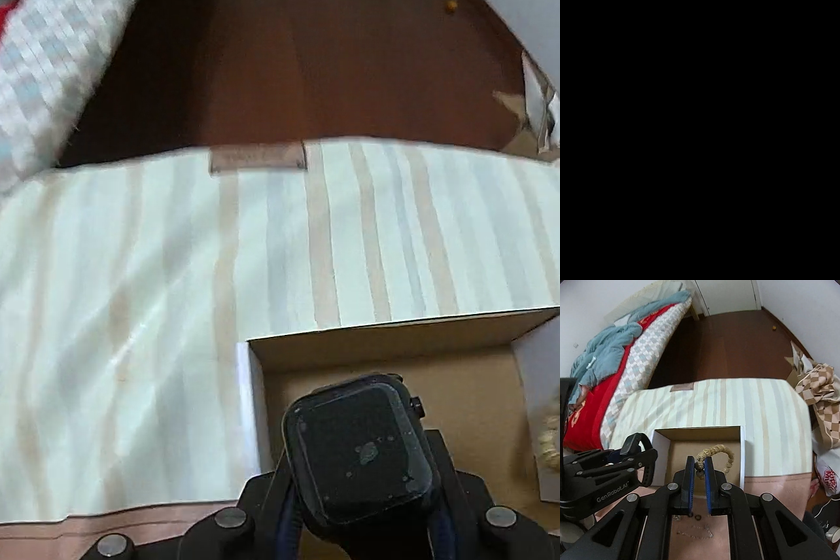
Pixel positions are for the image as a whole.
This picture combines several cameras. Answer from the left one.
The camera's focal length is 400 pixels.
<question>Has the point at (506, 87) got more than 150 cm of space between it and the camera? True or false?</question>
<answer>false</answer>
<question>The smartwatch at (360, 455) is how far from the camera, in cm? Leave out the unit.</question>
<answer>8.1</answer>
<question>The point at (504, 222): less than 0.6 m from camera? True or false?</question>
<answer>true</answer>
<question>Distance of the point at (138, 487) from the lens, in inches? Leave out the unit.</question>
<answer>8.1</answer>
